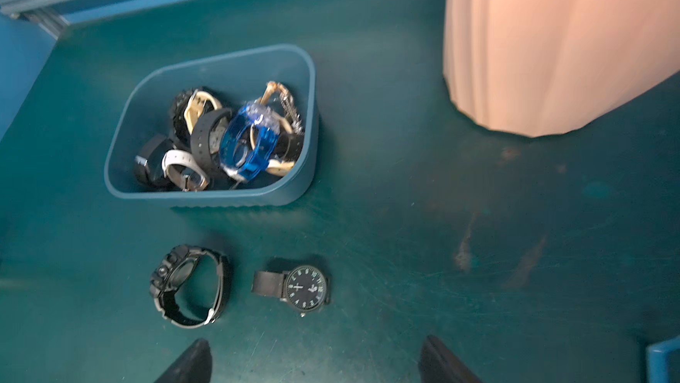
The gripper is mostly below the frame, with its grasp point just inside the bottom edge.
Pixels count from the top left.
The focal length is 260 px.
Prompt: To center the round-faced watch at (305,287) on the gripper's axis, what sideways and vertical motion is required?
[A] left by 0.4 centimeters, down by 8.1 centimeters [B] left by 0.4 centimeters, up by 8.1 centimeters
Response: A

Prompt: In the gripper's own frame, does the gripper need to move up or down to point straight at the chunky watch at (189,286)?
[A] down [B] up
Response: A

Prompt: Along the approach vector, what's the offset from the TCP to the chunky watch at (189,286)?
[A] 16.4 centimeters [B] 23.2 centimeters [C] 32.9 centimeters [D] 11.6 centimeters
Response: A

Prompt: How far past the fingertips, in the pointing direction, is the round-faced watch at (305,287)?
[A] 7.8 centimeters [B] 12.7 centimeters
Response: B

